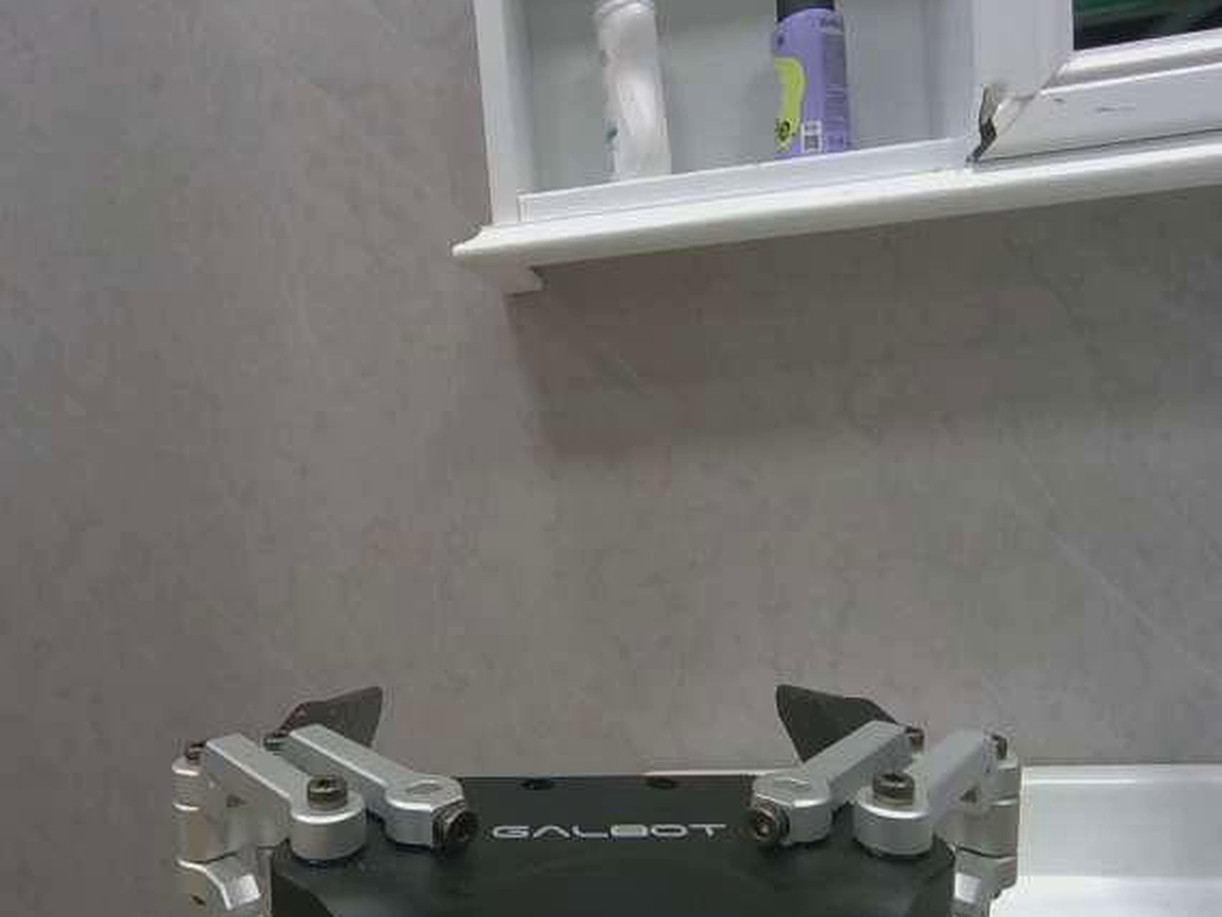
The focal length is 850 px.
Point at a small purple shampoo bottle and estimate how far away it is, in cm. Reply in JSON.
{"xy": [807, 39], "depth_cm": 50.3}
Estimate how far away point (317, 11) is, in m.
0.63
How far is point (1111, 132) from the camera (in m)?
0.44
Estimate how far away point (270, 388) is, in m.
0.67
